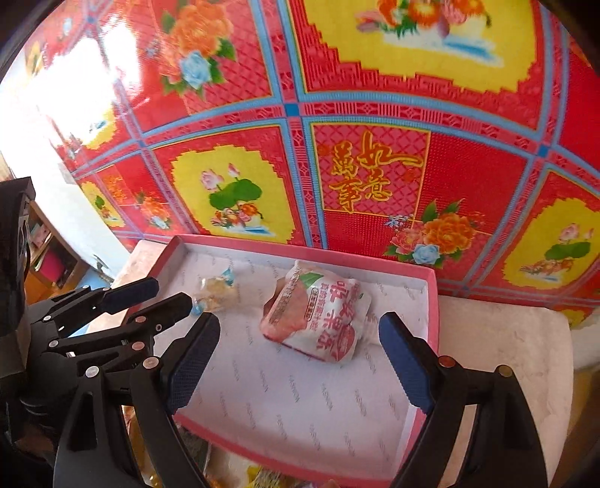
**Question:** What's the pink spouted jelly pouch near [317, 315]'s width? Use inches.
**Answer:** ~2.9 in

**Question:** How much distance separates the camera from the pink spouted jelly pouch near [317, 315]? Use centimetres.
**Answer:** ~16.7 cm

